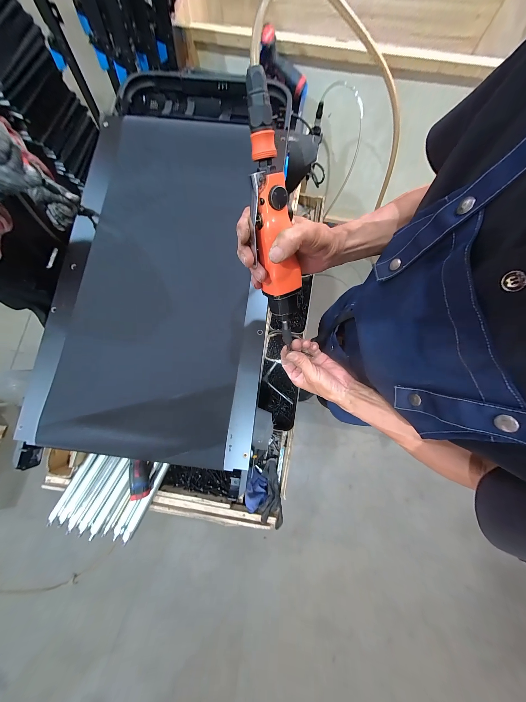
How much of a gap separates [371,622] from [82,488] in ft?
4.97

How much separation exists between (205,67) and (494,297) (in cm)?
129.8

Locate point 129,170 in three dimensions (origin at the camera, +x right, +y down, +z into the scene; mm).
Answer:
(-323, -437, 542)

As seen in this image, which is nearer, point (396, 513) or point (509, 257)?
point (509, 257)

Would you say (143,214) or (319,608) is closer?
(143,214)

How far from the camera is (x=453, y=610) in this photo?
112.9cm

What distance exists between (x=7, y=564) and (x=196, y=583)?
3.431ft

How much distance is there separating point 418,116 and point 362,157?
228mm

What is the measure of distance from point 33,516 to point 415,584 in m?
2.18

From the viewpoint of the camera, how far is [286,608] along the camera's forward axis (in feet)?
3.66

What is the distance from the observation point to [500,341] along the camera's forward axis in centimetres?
18.0

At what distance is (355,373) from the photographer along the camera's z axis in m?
0.45

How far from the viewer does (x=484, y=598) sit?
113.5cm

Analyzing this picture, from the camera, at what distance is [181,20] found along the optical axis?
0.77 meters

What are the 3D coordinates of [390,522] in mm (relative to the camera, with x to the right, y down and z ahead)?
(732, 984, 1280)

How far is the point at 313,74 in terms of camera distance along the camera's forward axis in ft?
2.65

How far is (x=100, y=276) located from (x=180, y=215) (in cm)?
23.5

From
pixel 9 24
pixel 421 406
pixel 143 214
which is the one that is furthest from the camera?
pixel 9 24

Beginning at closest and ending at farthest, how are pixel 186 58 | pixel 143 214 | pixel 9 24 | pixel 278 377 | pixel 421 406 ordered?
pixel 421 406, pixel 143 214, pixel 278 377, pixel 186 58, pixel 9 24

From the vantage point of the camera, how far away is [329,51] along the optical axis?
76.1cm

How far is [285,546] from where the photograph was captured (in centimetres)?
125.4

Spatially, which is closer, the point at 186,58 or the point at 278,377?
the point at 278,377

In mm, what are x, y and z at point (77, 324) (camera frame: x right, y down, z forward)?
(-405, -59, 489)
